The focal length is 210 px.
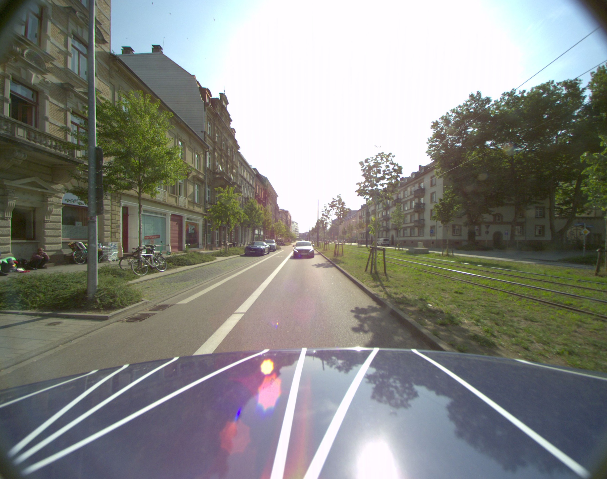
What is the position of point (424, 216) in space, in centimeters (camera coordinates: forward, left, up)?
(4313, -2431, 505)

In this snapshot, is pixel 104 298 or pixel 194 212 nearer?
pixel 104 298

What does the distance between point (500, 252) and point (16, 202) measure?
3806cm

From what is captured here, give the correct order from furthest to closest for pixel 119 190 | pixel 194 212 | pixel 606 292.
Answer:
pixel 194 212
pixel 119 190
pixel 606 292

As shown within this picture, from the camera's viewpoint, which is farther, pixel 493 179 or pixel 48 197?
pixel 493 179

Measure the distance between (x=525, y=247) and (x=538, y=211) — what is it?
13847mm

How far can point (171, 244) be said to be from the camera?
1890 centimetres

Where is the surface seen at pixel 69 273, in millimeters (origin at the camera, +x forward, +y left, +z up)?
(9052, 9969, -1321)

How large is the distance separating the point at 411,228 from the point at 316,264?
42.7 m

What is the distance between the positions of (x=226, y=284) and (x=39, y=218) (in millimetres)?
9190

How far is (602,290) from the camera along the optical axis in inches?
263

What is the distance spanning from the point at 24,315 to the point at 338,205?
17268 millimetres

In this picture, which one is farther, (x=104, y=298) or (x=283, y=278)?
(x=283, y=278)

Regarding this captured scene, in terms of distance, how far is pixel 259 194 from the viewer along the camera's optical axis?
176 feet

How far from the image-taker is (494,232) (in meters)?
37.1

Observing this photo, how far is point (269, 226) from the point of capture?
1526 inches

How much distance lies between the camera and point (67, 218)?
1238cm

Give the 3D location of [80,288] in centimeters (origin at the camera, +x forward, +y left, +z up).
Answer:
(568, 596, -125)

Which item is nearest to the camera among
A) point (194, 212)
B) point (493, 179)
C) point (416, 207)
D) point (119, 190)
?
point (119, 190)

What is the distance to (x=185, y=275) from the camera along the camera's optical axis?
398 inches

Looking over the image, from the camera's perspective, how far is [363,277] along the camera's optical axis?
839 cm

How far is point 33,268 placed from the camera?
344 inches

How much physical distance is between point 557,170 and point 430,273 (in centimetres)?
3301
